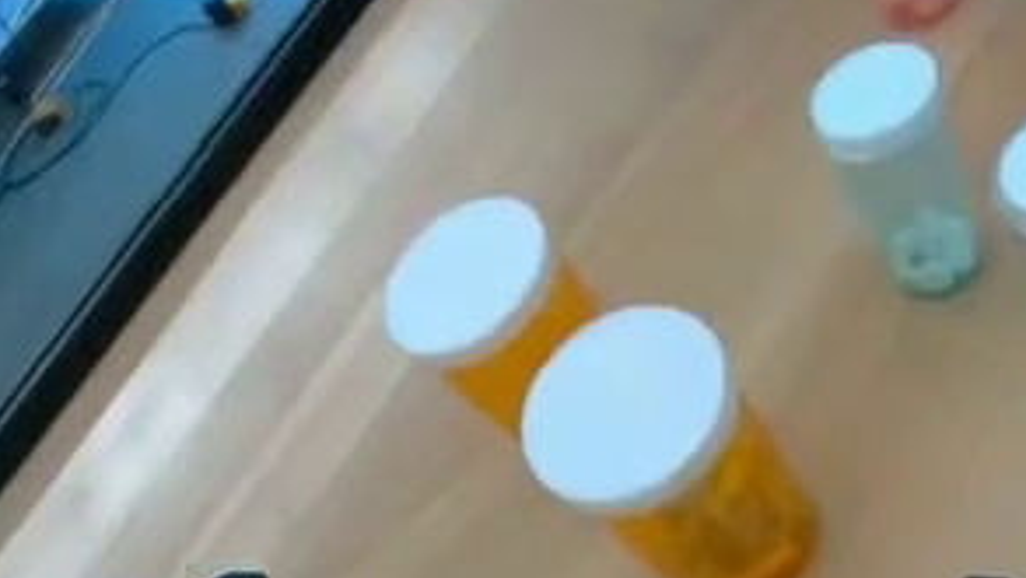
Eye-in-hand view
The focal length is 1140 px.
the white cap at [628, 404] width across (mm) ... 44
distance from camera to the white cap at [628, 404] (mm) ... 221
